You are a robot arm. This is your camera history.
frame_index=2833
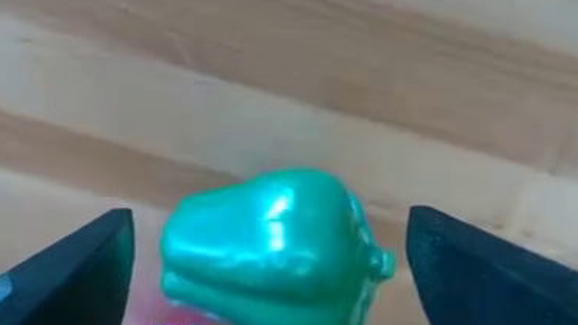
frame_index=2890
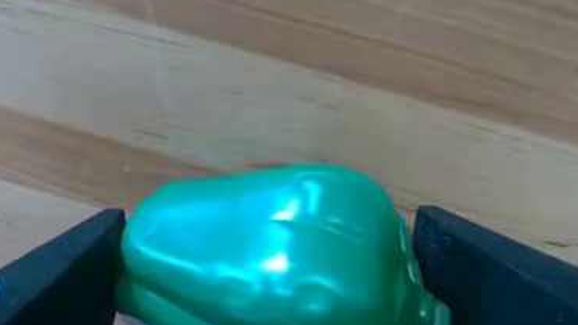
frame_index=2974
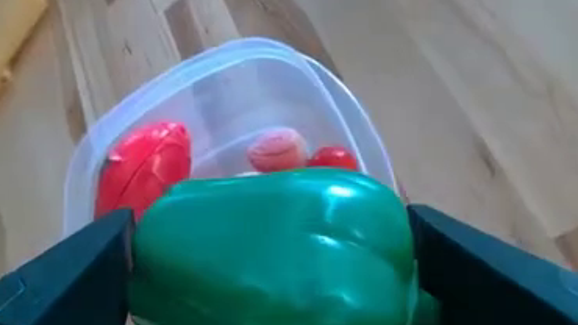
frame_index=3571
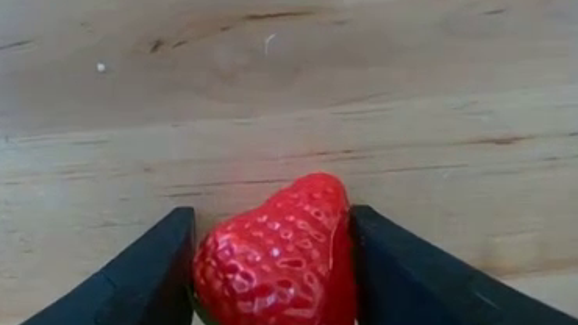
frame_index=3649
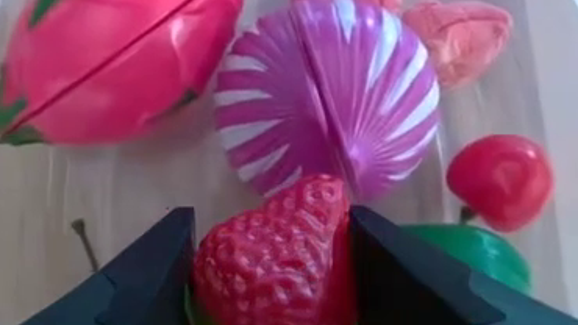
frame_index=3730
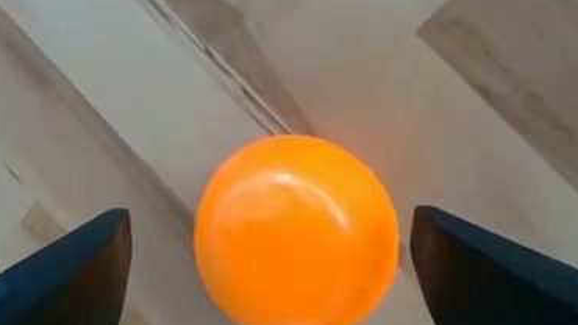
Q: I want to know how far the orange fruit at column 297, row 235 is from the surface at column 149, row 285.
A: Close to 3.8 inches.
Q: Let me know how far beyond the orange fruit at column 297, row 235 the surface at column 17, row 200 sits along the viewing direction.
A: 2.9 inches, approximately.
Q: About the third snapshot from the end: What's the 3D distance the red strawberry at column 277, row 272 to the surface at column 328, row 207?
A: Close to 0.7 inches.
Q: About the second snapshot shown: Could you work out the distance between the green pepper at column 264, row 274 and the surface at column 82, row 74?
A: Looks like 2.3 inches.
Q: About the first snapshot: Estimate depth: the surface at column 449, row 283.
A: The surface at column 449, row 283 sits about 3.7 inches away.
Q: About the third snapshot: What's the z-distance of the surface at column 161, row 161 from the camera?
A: Estimated at 10.2 inches.
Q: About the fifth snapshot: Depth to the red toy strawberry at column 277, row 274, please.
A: Depth: 3.5 inches.
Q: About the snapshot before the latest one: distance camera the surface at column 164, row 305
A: 2.8 inches from the camera.
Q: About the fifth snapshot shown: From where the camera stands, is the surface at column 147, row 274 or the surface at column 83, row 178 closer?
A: The surface at column 147, row 274.
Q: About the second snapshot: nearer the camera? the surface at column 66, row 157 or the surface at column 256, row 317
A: The surface at column 256, row 317 sits closer.
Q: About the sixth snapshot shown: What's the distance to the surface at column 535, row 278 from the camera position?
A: I'd say 3.1 inches.
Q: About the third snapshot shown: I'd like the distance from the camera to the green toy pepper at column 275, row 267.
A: 3.4 inches, roughly.
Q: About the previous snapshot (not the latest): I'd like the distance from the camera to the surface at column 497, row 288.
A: I'd say 3.0 inches.
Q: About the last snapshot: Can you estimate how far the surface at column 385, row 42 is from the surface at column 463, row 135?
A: That's roughly 1.4 inches.
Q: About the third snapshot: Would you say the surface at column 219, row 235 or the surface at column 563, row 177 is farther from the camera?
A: The surface at column 563, row 177, I'd say.
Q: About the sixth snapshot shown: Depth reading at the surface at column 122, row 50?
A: Estimated at 6.4 inches.
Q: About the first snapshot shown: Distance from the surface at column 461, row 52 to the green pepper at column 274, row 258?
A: Somewhere around 3.4 inches.
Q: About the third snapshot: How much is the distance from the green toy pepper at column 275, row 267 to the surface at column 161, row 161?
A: About 7.3 inches, straight-line.
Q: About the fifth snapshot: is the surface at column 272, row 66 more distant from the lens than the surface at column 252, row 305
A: Yes.
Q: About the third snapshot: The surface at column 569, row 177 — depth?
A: Approximately 9.5 inches.
